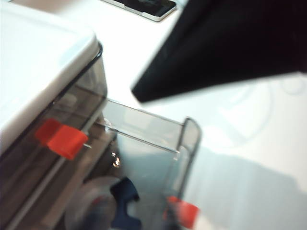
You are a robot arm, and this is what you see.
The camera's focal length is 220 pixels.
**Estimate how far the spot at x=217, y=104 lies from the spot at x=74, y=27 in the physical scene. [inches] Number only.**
9.0

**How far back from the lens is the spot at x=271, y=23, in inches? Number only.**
3.7

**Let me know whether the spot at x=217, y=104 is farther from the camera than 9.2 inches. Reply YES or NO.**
YES.

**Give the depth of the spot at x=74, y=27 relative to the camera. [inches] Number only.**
5.3

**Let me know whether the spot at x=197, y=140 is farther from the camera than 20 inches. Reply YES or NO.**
NO.

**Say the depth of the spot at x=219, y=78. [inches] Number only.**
4.1

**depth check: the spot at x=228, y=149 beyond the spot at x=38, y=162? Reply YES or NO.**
YES.

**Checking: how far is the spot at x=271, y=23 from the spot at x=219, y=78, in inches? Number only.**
1.2

